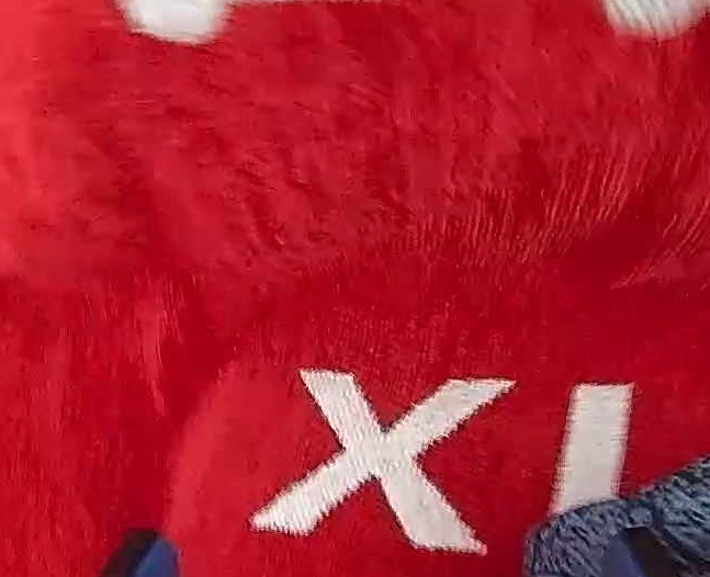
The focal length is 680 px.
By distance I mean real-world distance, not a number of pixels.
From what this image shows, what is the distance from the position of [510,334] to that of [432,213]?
66mm

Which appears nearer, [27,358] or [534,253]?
[534,253]

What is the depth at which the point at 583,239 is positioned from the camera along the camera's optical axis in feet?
0.454

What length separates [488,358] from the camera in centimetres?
18.8

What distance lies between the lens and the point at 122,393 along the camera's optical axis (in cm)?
20.9

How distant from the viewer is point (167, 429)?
0.681ft

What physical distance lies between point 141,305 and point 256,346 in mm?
40

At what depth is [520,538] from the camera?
0.547 feet

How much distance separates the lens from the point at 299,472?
18.9 cm

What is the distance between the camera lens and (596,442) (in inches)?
6.73

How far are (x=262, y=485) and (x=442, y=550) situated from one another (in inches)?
2.19

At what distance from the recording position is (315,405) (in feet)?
0.643

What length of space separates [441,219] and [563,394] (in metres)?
0.071

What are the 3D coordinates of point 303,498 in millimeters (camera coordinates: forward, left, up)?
(185, 15, -59)

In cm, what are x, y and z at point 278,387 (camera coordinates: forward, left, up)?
(20.2, 2.3, -3.0)

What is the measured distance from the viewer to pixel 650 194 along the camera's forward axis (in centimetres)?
11.9

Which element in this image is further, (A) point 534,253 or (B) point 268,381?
(B) point 268,381

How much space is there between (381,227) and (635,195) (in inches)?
2.06

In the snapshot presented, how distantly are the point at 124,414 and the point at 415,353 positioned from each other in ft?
0.310

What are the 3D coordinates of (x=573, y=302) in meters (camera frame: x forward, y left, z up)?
(0.184, -0.061, -0.003)
